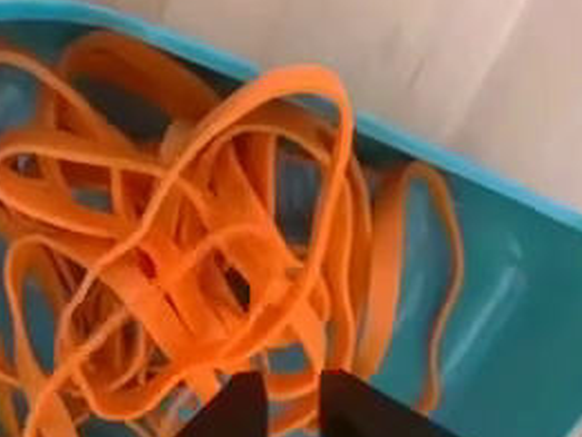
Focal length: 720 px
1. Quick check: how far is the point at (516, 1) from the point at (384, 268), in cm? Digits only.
6.0
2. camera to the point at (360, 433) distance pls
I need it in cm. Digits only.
8.0
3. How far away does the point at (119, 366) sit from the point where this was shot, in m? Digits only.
0.131
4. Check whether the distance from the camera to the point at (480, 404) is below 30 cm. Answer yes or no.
Yes
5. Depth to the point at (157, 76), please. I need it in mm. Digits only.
125
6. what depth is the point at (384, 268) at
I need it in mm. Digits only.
150
